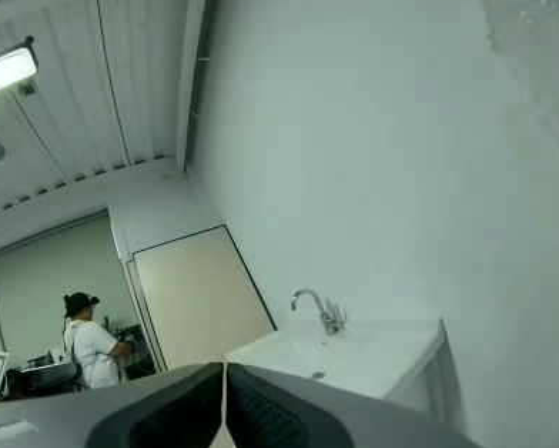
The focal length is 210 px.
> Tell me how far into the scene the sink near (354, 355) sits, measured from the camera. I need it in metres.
roughly 0.67 metres
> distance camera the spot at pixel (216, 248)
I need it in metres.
roughly 1.80 metres
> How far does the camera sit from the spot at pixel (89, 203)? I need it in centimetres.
roughly 182 centimetres
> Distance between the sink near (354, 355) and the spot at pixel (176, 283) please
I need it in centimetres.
roughly 138 centimetres
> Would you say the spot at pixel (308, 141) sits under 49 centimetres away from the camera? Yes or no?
no
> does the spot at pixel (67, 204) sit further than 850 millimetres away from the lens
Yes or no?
yes
